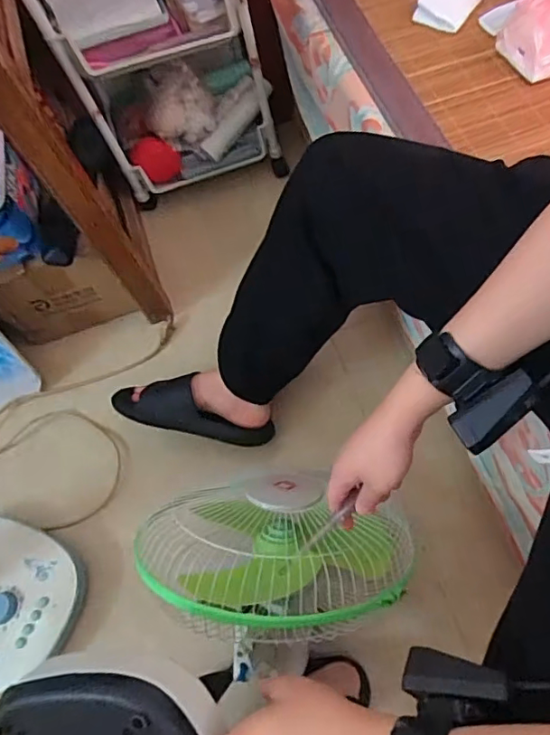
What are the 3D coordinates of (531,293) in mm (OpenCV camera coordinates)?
(184, -53, 348)

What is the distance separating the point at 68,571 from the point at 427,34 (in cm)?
92.3

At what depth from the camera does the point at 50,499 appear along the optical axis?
2.894ft

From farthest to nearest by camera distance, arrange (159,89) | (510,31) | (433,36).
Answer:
(159,89) > (433,36) > (510,31)

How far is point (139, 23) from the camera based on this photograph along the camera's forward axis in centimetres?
83.1

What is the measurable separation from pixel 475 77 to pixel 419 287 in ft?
1.25

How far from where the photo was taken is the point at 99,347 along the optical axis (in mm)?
998

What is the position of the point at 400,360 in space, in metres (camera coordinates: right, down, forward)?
(0.229, -0.015, 0.897)

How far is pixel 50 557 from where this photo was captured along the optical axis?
0.82 meters

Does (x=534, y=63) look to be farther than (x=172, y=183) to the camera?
No

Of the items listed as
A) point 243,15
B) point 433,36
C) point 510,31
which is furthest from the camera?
point 243,15

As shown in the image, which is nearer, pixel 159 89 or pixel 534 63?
pixel 534 63

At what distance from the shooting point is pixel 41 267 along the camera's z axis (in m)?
0.88

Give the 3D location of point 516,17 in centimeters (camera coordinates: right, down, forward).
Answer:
(30.8, -44.2, 61.8)

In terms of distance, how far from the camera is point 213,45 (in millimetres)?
866

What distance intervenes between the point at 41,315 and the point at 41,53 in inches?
15.42

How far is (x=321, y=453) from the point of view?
0.90m

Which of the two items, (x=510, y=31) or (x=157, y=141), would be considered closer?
(x=510, y=31)

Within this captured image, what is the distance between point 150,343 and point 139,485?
0.25m

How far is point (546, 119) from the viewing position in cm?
62.3

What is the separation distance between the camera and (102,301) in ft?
3.15

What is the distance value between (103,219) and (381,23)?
19.24 inches

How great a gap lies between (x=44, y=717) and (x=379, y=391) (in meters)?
0.65
